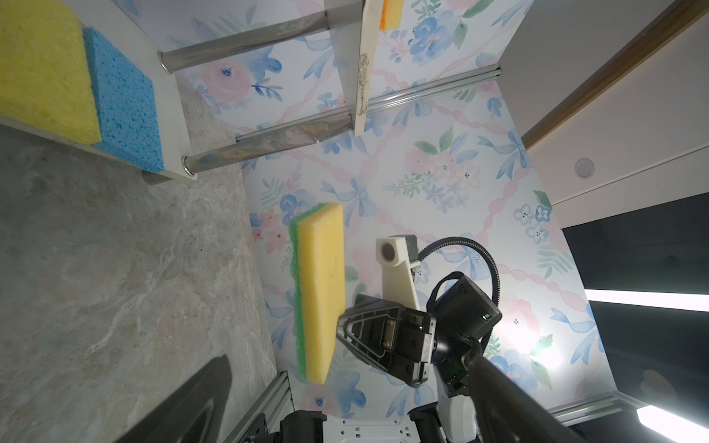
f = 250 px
Query: Looking at the gripper, is the yellow sponge located at (52, 65) off to its left or its right? Use a full sentence.
Result: From the hand's current position, the yellow sponge located at (52, 65) is to the left.
Query: need the TCP aimed at the yellow sponge located at (52, 65), camera frame up or down? Use a full sentence.
Result: In the camera picture, the jaws need to travel toward the yellow sponge located at (52, 65) by going up.
Query: how far away is the yellow sponge located at (52, 65) from the camera in this shot
Answer in centimetres. Use a full sentence.
Result: In camera coordinates, the yellow sponge located at (52, 65) has a depth of 20.6 cm.
